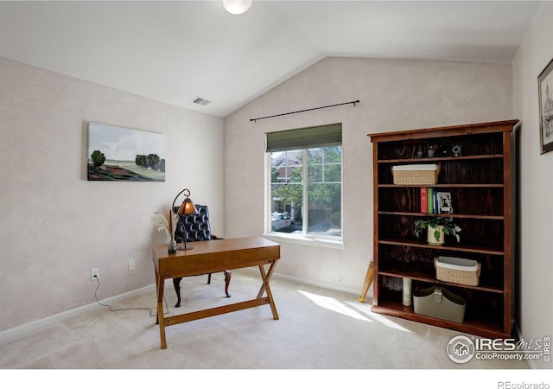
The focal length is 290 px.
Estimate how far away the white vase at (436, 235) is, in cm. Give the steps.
Opposite edges: (437, 225), (437, 245)
Actual size ≈ 18.2 cm
Size in pixels = 245 - 225 = 20 px
Depth = focal length × actual size / size in pixels = 290 × 18.2 / 20 = 263.9 cm
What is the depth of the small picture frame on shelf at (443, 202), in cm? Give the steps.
Opposite edges: (443, 191), (443, 213)
Actual size ≈ 21.0 cm
Size in pixels = 213 - 191 = 22 px
Depth = focal length × actual size / size in pixels = 290 × 21.0 / 22 = 276.8 cm
